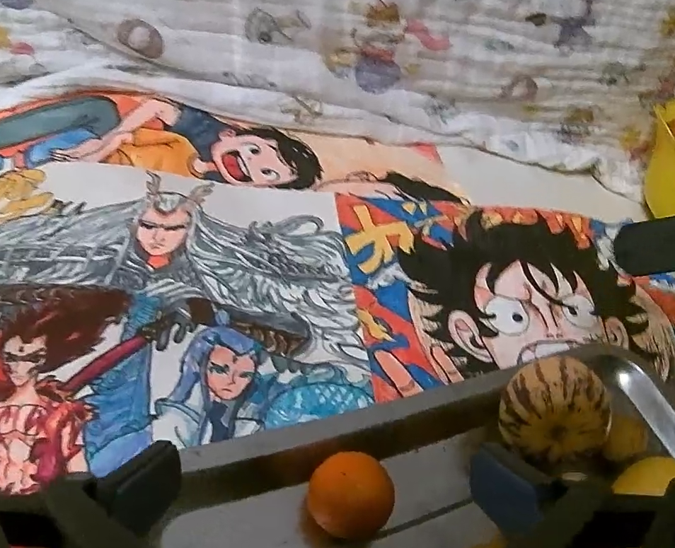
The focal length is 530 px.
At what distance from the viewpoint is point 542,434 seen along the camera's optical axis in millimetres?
207

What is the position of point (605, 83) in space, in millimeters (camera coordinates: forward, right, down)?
(423, 250, -183)

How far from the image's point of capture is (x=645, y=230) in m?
0.15

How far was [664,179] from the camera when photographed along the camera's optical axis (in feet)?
1.31

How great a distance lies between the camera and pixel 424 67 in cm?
39.6

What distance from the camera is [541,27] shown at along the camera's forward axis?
0.38 meters

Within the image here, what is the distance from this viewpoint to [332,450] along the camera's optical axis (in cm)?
20.7

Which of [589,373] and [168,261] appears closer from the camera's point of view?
[589,373]

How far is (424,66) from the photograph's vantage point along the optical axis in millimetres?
395

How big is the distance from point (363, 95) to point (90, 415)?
0.31 m

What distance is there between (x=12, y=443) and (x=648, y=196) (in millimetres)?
524

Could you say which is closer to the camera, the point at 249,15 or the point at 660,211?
the point at 249,15

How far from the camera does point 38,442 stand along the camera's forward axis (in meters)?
0.18

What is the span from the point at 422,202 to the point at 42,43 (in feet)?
1.07

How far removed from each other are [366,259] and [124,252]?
5.57 inches

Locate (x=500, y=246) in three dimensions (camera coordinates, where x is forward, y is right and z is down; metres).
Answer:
(0.349, 0.112, -0.020)

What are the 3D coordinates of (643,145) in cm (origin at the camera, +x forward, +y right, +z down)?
(48.7, 33.0, -14.6)

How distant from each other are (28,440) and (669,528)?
217mm

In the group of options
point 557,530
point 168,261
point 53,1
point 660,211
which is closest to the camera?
point 557,530

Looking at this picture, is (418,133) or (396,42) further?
(418,133)

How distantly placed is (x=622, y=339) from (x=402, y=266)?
0.16 meters

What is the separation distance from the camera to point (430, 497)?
0.20 m

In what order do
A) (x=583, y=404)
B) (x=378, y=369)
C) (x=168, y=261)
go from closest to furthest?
(x=583, y=404), (x=378, y=369), (x=168, y=261)
